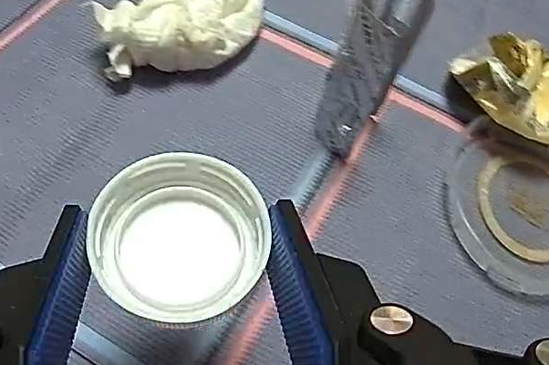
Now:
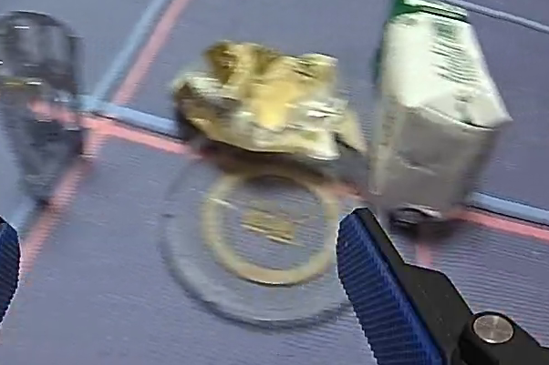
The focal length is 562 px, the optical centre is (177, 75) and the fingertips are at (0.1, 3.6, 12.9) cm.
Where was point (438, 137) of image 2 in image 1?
out of view
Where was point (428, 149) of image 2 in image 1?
out of view
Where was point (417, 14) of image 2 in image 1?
out of view
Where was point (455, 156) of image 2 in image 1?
out of view
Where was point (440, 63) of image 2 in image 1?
out of view
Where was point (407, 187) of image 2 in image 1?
out of view
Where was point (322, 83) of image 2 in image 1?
out of view
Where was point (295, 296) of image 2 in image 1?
[546, 274]
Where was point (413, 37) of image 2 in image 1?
out of view
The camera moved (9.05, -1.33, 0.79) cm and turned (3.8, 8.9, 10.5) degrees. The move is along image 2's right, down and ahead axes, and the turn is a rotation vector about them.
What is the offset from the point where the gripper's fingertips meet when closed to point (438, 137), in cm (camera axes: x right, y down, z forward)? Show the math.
In image 1: out of view, so can't triangulate
Depth ≈ 17.9 cm
Right of the camera ≈ 9.1 cm
Down from the camera ≈ 2.1 cm
Offset = (right, down, depth) − fingertips = (9.1, 2.1, 17.9) − (0.1, 3.6, 12.9) = (9.0, -1.5, 5.0) cm
If I closed now, would that point be between the fingertips? no
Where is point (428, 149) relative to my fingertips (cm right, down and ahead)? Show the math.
In image 1: out of view, so can't triangulate
Depth ≈ 18.3 cm
Right of the camera ≈ 8.8 cm
Down from the camera ≈ 2.6 cm
Offset = (right, down, depth) − fingertips = (8.8, 2.6, 18.3) − (0.1, 3.6, 12.9) = (8.7, -1.0, 5.4) cm
If I closed now, would that point be between the fingertips? no
